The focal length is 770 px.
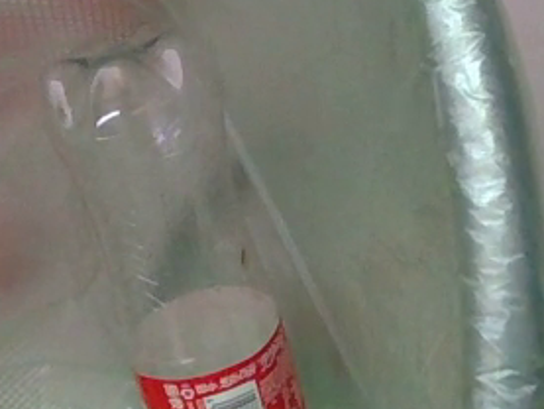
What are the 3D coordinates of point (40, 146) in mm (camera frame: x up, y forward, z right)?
(21, 275, -84)

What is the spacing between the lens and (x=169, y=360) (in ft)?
0.783

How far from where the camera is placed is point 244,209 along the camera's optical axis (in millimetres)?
273

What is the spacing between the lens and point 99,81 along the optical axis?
263mm

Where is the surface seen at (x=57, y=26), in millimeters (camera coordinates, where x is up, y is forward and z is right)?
(60, 255, -73)

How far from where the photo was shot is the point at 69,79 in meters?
0.265

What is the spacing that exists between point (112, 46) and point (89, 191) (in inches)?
2.02

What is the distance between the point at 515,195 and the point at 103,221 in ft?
0.687

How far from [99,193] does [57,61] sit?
0.048m

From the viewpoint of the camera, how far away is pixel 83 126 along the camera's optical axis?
0.865 ft

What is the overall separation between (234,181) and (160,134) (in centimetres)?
3.1

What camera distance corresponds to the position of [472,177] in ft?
0.260

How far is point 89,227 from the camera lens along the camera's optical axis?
28.1cm

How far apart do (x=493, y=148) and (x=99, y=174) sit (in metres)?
0.204

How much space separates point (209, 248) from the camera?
26.7 centimetres

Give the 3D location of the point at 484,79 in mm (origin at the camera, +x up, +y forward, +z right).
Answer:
(13, 80, 22)

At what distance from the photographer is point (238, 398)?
235 mm
